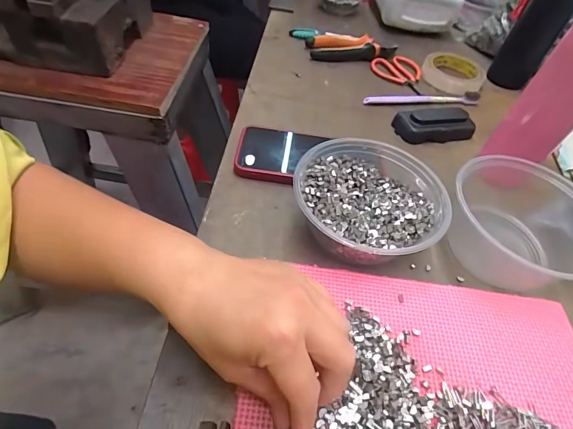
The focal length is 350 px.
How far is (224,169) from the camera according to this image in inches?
14.96

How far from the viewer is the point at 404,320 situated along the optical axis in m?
0.280

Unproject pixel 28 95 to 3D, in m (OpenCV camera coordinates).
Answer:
(-0.369, -0.171, 0.499)

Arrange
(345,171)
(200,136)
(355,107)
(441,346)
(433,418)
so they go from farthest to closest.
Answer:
(200,136) → (355,107) → (345,171) → (441,346) → (433,418)

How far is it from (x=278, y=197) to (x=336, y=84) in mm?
255

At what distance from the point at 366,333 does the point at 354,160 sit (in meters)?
0.171

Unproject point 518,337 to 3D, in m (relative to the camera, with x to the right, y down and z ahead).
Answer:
(0.188, 0.100, 0.284)

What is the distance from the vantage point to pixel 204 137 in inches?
32.69

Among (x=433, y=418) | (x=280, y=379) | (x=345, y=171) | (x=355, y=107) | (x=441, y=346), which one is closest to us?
(x=280, y=379)

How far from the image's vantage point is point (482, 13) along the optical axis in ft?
2.498

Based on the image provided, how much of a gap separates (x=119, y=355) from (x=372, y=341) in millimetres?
863

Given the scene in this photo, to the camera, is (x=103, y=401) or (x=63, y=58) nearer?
(x=63, y=58)

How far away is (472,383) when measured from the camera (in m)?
0.256

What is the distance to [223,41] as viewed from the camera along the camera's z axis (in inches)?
34.72

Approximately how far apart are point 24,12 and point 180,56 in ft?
0.694

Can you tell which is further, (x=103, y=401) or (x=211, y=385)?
(x=103, y=401)

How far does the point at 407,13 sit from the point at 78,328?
105.0cm

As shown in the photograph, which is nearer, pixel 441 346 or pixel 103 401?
pixel 441 346

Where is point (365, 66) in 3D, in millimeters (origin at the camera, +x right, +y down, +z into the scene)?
(130, -243, 573)

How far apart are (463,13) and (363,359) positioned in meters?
0.788

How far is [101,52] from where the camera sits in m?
0.482

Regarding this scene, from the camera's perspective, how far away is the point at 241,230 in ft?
1.113

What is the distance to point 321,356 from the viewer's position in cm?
20.0
